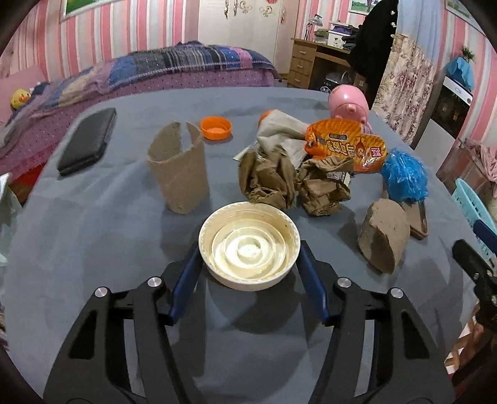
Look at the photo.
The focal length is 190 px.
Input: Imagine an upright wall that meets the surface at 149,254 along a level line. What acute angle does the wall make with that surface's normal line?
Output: About 0 degrees
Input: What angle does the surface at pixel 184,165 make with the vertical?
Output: About 2 degrees
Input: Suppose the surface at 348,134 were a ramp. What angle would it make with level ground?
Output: About 65 degrees
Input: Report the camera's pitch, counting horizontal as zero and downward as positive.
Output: About 50 degrees
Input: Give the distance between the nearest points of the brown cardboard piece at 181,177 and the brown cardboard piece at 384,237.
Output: About 0.128 m
